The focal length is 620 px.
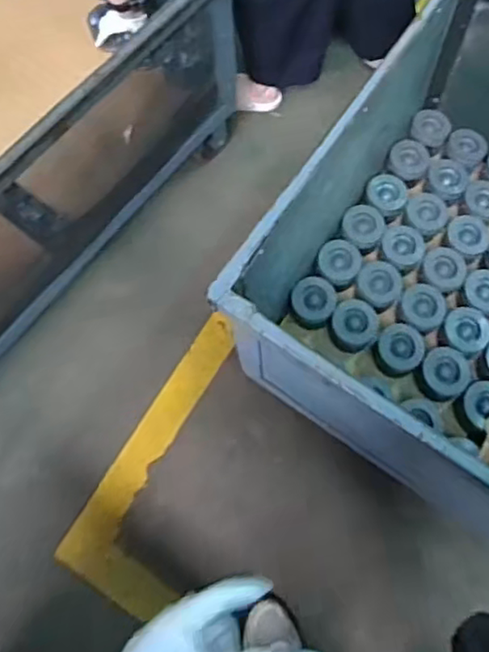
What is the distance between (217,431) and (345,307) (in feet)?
1.297

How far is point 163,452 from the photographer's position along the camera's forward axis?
1.434 metres

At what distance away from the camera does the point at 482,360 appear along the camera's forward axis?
3.896ft

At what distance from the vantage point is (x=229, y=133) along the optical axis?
156.4 cm

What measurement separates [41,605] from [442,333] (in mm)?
977

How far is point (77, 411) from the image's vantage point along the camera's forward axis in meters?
1.483

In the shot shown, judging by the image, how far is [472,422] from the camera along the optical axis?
45.40 inches

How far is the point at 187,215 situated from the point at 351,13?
65.2 centimetres

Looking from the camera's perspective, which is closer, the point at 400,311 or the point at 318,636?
the point at 400,311

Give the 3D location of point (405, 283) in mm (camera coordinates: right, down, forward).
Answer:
(331, -93, 1254)

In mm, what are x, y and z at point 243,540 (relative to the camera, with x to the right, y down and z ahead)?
(6, 397, 1353)

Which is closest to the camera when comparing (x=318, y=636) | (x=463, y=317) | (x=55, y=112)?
(x=55, y=112)

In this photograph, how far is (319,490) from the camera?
1460 millimetres

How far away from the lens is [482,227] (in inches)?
49.05

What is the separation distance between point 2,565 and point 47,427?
26.1 cm

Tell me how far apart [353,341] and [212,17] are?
679 millimetres

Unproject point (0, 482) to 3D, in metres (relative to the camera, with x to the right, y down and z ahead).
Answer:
(-0.498, 0.298, 1.437)

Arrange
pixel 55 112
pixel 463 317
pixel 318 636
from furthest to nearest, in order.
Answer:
pixel 318 636 → pixel 463 317 → pixel 55 112

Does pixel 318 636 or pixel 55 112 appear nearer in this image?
pixel 55 112

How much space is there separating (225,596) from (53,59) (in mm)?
1288

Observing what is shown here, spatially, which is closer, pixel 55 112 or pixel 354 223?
pixel 55 112

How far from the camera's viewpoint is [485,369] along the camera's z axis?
1.183 meters

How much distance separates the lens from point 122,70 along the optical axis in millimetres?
954
